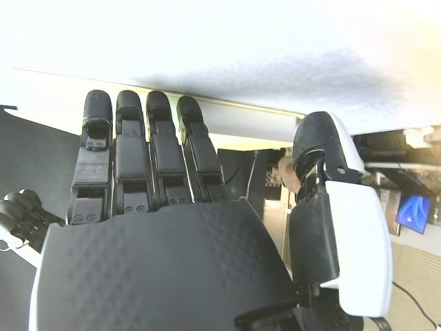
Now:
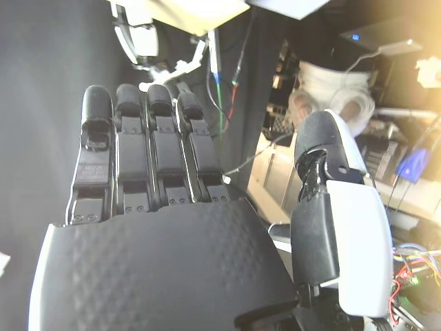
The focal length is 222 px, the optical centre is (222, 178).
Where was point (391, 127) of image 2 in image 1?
[378, 175]
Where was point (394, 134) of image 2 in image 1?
[382, 180]
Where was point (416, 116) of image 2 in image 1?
[405, 168]
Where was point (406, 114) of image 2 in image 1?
[395, 166]
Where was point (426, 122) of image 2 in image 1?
[416, 172]
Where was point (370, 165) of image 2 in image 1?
hidden
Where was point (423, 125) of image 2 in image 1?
[414, 174]
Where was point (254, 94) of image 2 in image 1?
[250, 181]
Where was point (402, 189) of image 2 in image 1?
[407, 236]
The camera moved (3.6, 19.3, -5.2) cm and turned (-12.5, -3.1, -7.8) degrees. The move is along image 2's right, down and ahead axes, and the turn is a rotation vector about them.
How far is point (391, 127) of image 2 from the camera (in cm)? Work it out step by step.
Same point in image 1: (378, 175)
Lens distortion: too large to triangulate
Depth by eye: about 176.6 cm
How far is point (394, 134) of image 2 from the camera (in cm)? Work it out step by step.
Same point in image 1: (382, 180)
Lens distortion: too large to triangulate
Depth by eye: about 171.8 cm
